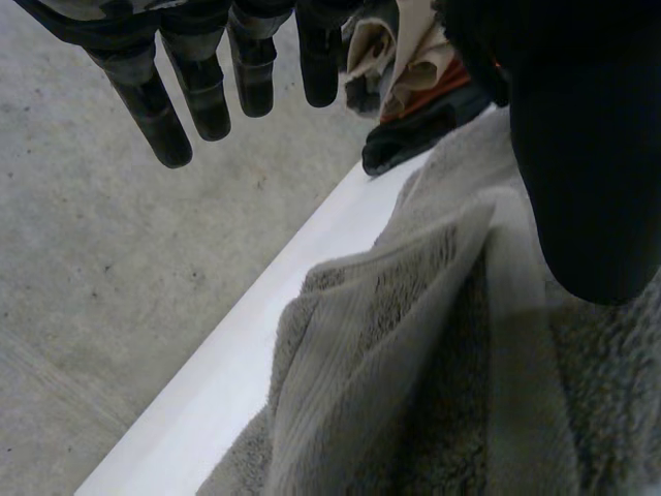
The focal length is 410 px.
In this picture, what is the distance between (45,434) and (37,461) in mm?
28

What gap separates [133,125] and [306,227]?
1.027ft

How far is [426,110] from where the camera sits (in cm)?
46.0

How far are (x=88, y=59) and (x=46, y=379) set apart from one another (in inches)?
18.06

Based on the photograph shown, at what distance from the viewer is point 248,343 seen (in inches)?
16.38

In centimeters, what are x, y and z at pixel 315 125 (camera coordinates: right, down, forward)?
(-3.3, -25.8, 83.0)

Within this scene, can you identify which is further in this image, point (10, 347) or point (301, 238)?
point (301, 238)

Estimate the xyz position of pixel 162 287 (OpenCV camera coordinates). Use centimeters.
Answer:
(-24.4, 5.3, 58.5)

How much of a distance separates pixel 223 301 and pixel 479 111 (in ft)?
1.460

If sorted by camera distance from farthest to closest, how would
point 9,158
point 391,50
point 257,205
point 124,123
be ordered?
point 257,205 → point 124,123 → point 9,158 → point 391,50

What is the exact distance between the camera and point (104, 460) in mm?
485

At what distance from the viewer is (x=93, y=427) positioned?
497 mm

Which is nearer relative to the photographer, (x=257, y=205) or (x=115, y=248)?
(x=115, y=248)

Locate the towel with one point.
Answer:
(413, 342)

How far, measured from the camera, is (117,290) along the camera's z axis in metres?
0.549

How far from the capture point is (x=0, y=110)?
52.3 centimetres

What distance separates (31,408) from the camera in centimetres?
46.8

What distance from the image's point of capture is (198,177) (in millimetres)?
658
